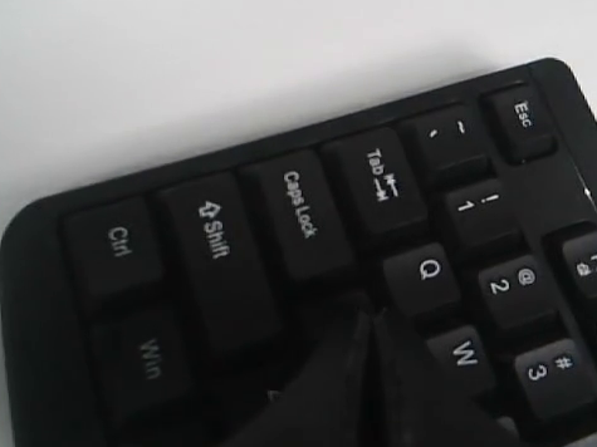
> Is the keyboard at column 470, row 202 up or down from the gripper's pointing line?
Up
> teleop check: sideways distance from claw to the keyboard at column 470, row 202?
Right 2.3 cm
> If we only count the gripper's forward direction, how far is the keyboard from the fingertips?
Around 2.9 cm
